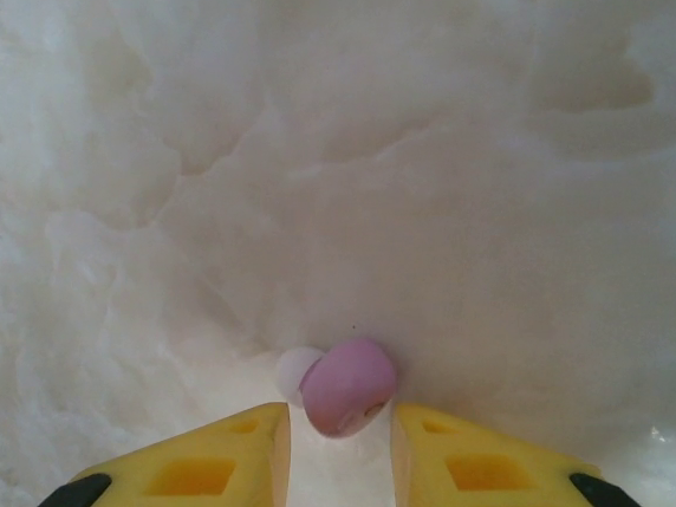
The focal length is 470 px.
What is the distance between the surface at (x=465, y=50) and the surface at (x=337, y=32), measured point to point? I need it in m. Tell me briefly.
distance from the surface at (x=465, y=50) to the surface at (x=337, y=32) is roughly 0.022 meters
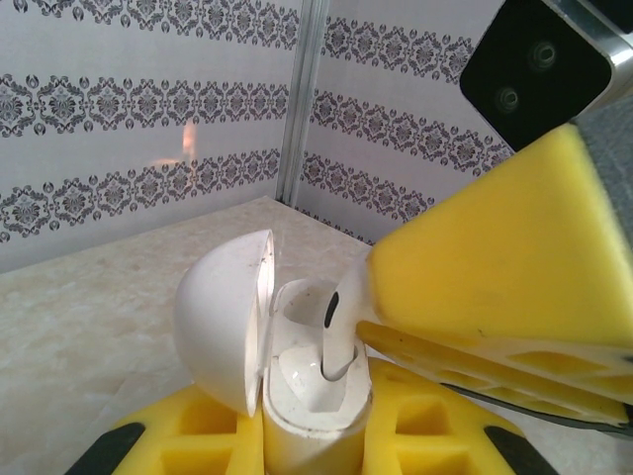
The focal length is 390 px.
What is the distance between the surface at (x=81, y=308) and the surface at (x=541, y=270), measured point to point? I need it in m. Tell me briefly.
distance from the surface at (x=81, y=308) to the surface at (x=541, y=270) is roughly 0.516 meters
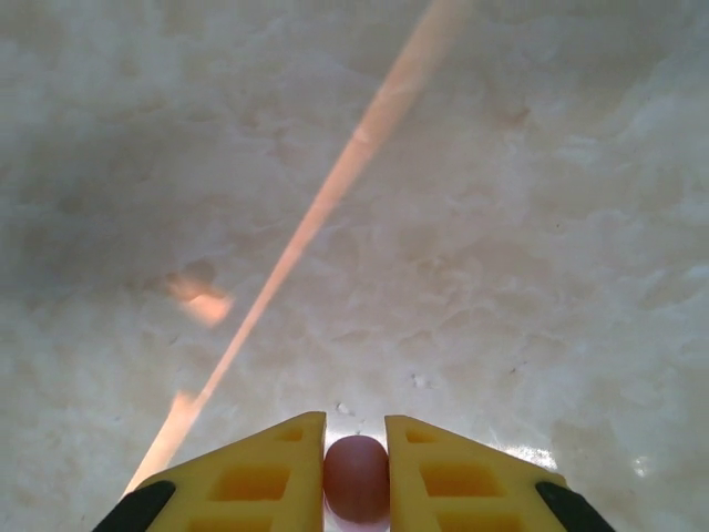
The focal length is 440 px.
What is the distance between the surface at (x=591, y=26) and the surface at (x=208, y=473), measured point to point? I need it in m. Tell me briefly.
distance from the surface at (x=591, y=26) to the surface at (x=208, y=473) is roughly 0.250 meters
